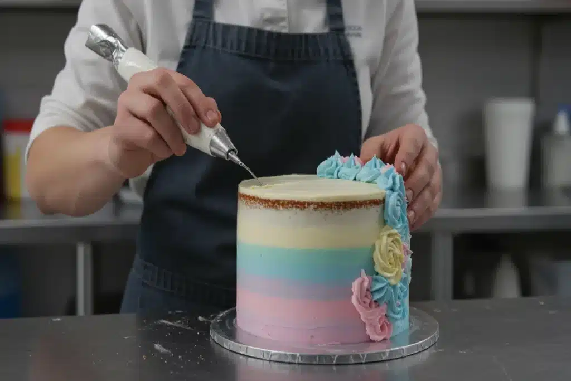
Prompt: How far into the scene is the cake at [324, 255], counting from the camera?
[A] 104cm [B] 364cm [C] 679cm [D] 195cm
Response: A

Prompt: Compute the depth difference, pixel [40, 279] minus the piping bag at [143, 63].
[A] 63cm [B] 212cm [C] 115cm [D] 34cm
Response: C

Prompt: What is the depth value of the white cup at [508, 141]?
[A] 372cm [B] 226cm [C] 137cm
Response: B

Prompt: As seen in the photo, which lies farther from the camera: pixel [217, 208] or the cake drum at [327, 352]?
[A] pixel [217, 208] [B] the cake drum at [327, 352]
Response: A

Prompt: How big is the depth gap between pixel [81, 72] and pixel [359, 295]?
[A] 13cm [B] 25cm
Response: B

